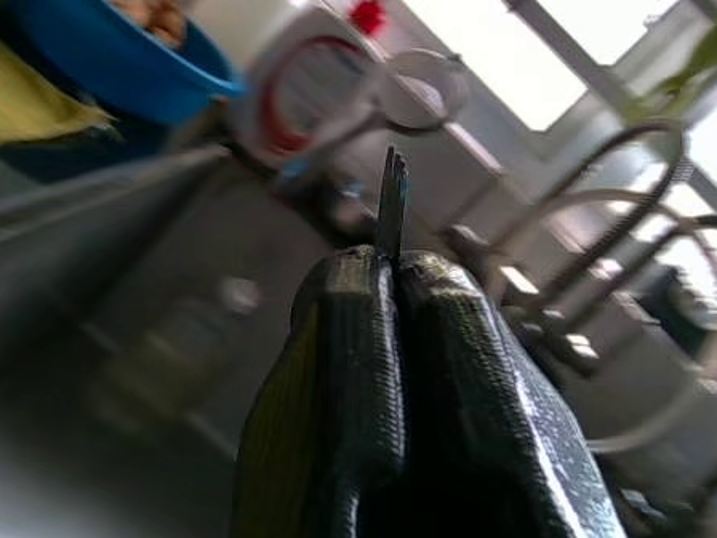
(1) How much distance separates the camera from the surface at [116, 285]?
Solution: Depth: 539 mm.
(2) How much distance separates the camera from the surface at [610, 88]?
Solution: Depth: 582 mm.
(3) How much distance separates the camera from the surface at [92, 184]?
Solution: Depth: 299 mm.
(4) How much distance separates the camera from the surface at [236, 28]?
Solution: Depth: 511 mm.
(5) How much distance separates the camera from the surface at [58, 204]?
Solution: Depth: 266 mm.
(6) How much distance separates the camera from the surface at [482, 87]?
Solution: Depth: 631 mm.
